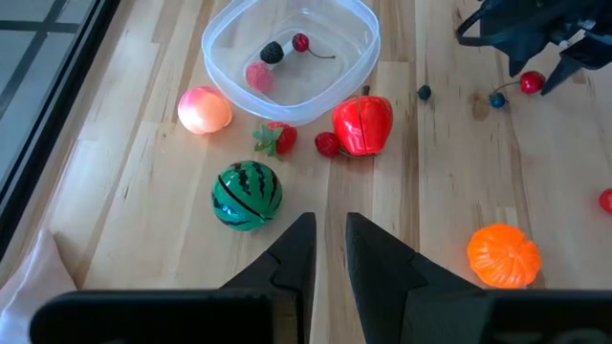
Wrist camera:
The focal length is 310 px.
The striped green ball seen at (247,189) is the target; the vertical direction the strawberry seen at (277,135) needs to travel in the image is down.
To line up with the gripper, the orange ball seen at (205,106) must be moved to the right in this image.
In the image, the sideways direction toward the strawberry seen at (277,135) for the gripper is left.
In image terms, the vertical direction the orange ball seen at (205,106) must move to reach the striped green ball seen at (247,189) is down.
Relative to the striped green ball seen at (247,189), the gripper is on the right.
